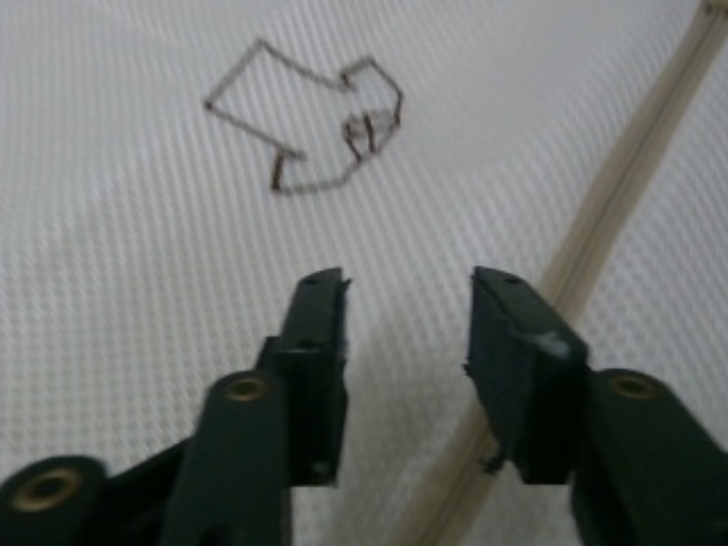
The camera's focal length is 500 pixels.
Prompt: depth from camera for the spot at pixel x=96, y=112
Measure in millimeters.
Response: 178 millimeters

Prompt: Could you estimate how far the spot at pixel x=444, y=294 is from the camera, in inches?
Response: 5.6 inches

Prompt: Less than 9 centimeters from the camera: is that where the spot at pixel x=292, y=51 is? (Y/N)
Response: N

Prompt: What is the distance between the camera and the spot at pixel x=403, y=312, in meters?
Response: 0.141 meters

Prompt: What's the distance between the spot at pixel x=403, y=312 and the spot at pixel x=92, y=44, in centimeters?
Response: 16.4 centimeters

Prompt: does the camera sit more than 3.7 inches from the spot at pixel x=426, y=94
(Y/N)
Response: Y

